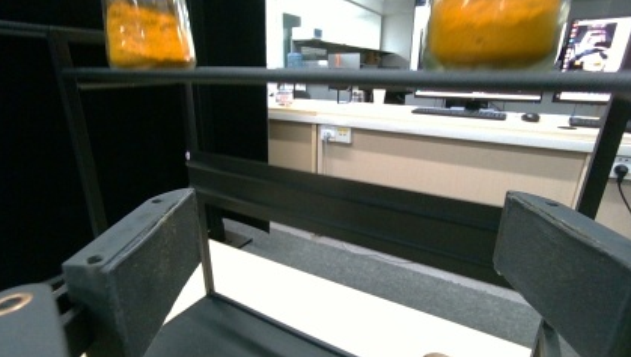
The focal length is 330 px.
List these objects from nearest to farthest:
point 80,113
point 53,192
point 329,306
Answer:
point 80,113
point 329,306
point 53,192

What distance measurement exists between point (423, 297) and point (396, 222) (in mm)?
1357

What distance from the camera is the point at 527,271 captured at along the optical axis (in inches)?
3.34

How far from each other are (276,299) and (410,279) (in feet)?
4.18

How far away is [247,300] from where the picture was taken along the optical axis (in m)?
0.42

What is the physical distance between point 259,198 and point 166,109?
1233 millimetres

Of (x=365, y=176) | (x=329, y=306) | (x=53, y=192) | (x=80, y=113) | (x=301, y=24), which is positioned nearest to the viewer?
(x=80, y=113)

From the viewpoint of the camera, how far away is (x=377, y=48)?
228.87 inches

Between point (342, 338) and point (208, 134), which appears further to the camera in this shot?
point (208, 134)

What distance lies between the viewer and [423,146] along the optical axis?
1298 mm

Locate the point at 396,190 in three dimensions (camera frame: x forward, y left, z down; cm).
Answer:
(22.8, -5.6, 0.8)

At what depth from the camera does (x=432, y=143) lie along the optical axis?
1277 millimetres

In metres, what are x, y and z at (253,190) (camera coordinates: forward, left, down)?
(0.298, 0.056, 0.011)

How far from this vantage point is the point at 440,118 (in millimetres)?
1376

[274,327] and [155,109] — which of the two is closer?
[274,327]

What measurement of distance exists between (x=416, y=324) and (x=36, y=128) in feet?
3.75

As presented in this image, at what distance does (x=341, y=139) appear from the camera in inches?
58.03

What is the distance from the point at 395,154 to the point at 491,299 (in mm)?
771

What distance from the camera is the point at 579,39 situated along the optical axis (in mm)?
1577

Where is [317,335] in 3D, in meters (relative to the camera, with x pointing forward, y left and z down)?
(0.369, -0.002, 0.177)

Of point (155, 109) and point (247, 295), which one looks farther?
point (155, 109)

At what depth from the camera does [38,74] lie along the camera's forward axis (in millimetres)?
944

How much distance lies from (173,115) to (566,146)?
145.9 cm
